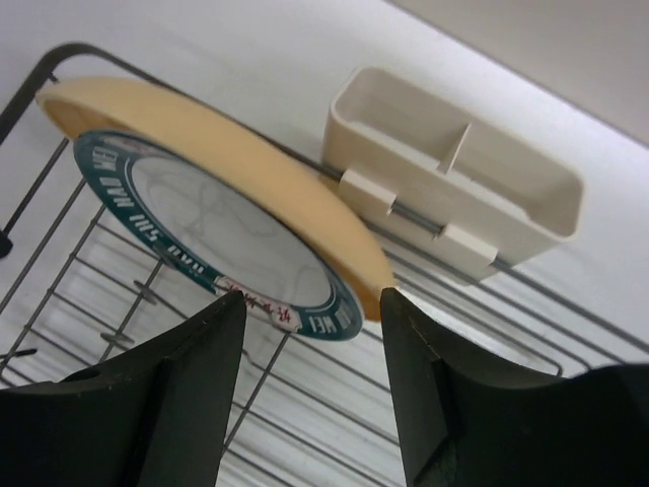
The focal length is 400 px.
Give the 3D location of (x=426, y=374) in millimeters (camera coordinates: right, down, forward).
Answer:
(20, 26, 80)

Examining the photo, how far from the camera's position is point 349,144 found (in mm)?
191

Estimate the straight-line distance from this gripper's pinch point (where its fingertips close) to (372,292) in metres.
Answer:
0.029

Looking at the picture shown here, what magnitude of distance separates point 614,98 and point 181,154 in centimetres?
34.4

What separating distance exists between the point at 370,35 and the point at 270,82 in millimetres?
95

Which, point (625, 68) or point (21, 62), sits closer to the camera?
point (625, 68)

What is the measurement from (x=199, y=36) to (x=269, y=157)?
268 millimetres

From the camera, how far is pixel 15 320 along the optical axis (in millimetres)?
312

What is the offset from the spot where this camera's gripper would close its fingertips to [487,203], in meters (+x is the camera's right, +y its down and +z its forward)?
(0.079, -0.039, 0.033)

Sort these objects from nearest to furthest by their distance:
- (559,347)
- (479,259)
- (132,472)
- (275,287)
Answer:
(132,472), (479,259), (275,287), (559,347)

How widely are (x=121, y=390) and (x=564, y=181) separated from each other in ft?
0.685

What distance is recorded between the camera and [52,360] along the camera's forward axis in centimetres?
30.9

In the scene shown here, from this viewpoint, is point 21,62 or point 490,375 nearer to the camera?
point 490,375

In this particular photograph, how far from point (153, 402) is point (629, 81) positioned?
1.216ft

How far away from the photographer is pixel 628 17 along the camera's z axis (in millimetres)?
255

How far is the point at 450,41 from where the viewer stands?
1.112 ft

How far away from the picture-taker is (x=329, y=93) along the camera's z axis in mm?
334

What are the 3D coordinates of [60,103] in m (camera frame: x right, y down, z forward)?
(-0.104, -0.056, 0.155)

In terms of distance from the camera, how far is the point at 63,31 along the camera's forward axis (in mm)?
338

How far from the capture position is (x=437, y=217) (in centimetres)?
20.7

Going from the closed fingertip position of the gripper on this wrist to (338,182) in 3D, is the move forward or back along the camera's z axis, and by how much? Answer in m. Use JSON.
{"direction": "forward", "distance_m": 0.066}

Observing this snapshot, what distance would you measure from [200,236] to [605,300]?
31.4 cm

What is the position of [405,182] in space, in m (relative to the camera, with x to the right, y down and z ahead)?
(0.038, -0.031, 0.196)

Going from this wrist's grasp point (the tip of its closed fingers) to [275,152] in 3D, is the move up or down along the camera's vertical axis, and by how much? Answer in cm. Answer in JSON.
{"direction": "up", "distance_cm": 5.1}

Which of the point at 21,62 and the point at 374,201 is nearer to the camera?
the point at 374,201

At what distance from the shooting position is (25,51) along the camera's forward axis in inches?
13.23

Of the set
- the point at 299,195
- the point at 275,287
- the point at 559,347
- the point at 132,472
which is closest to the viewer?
the point at 132,472
